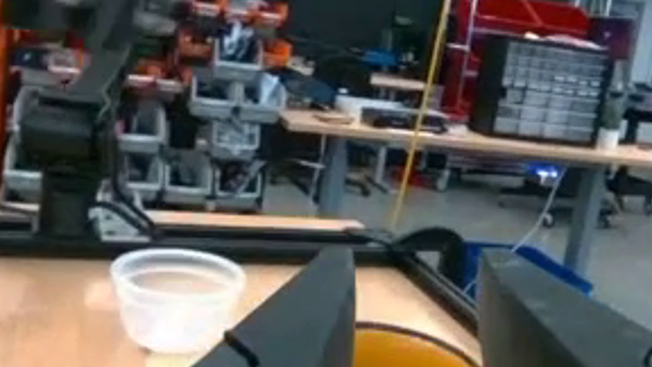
camera range to pixel (x=159, y=127) ... 2.37 metres
3D distance between pixel (x=159, y=127) and pixel (x=297, y=127) ... 0.45 metres
Euclidean pixel (x=234, y=109)–pixel (x=281, y=73) ... 0.25 metres
pixel (x=281, y=73) depth estimate ... 2.47 metres
pixel (x=225, y=46) camera depth ... 2.31 metres
camera proximity pixel (x=327, y=340) vs pixel (x=379, y=291) ... pixel (x=327, y=340)
camera-to-pixel (x=234, y=109) distance ... 2.31 metres
lens-to-pixel (x=297, y=127) distance ... 2.39 metres
